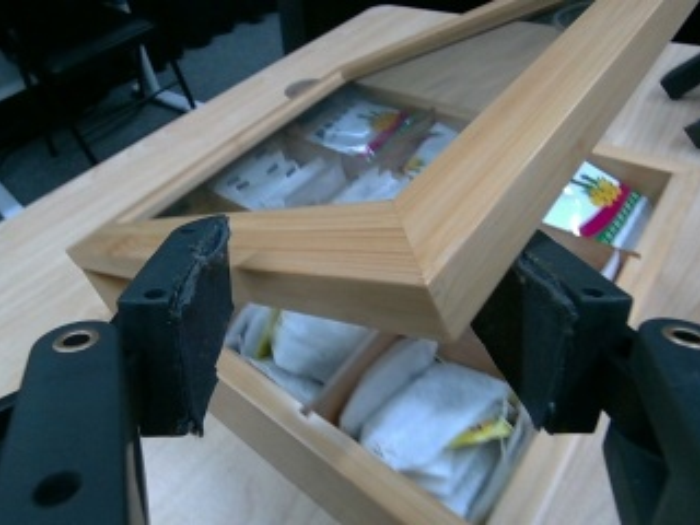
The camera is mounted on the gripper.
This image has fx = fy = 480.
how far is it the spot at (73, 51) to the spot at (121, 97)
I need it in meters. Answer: 0.749
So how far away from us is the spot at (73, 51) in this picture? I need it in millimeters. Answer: 1404
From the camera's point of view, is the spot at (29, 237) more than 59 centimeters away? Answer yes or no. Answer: no
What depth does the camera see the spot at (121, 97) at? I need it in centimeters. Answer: 211.7
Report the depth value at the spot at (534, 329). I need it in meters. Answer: 0.087
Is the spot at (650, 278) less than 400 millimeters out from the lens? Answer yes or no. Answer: yes
